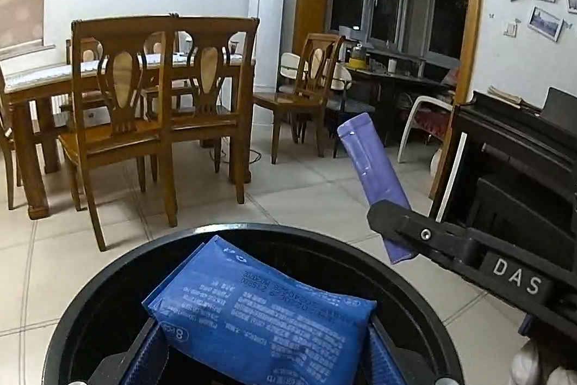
1. In the picture, if the blue tissue packet near (264, 320) slid a little to the right, would the sideways gap between the blue tissue packet near (264, 320) and the sachet near (371, 179) widen?
No.
2. If I poke the open black trash bin near (85, 310) on its right side, will it slide toward the centre of the photo?
No.
3. If a text caption were centered exactly between the sachet near (371, 179) and the blue tissue packet near (264, 320), on which side of the caption would the blue tissue packet near (264, 320) be: right or left?
Left.
4. Sorting items by how far they are from the camera, closest first, does the sachet near (371, 179) come after the blue tissue packet near (264, 320)?
Yes.
